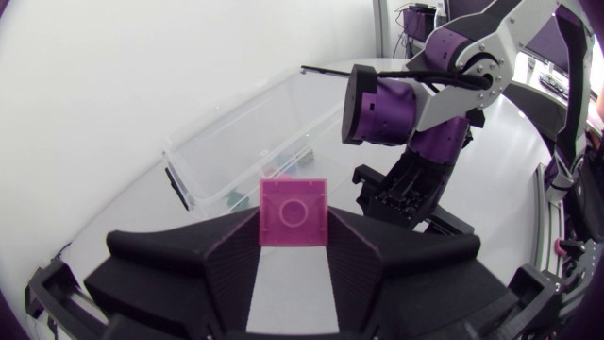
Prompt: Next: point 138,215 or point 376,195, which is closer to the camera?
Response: Point 376,195.

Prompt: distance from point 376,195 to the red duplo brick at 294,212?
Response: roughly 4 inches

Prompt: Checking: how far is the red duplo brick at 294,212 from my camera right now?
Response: 4 inches or so.

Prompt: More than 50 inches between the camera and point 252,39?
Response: no

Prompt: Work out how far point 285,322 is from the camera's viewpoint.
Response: That's 9 inches.

